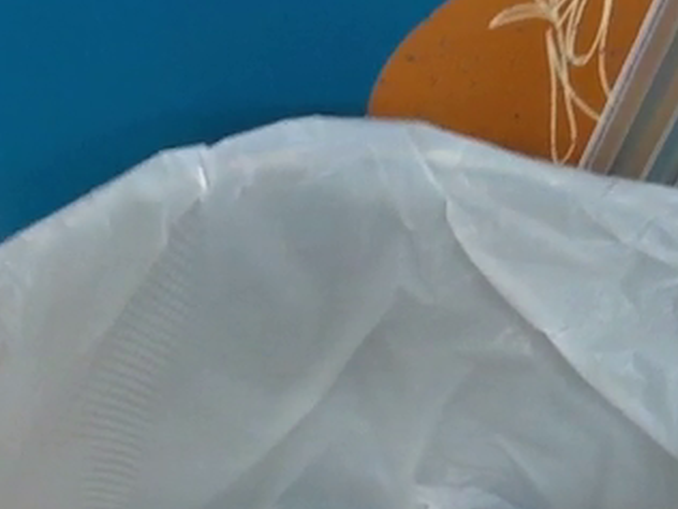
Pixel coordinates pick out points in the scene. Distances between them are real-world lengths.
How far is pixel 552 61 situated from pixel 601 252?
0.12 m

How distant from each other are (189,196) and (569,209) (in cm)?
10.1

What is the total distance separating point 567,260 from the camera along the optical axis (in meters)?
0.23

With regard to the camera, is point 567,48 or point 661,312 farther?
point 567,48

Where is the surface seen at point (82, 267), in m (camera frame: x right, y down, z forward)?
(-0.059, 0.003, 0.192)

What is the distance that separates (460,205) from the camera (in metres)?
0.23

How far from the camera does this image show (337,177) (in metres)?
0.22

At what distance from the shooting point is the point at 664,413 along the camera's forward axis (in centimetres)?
24.1

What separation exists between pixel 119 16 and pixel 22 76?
37mm

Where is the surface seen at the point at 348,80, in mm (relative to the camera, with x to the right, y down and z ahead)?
(3, -62, 298)

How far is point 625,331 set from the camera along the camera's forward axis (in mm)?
239

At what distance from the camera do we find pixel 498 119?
33.5cm

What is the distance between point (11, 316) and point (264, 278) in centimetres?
7.2

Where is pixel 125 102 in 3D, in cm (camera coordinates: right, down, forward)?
(-7.1, -5.1, 27.6)

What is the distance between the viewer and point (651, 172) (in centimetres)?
35.0

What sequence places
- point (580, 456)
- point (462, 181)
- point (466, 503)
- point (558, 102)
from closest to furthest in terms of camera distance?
1. point (462, 181)
2. point (580, 456)
3. point (466, 503)
4. point (558, 102)

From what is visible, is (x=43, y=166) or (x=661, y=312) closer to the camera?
(x=661, y=312)

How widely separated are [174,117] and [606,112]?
7.03 inches

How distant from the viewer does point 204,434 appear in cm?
25.4

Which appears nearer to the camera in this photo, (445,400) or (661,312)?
(661,312)

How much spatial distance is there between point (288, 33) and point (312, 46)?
0.034 feet

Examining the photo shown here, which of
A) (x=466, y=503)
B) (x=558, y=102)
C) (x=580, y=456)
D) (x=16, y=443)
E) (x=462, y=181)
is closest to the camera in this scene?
(x=16, y=443)

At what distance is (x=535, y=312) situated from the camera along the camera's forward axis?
245 mm
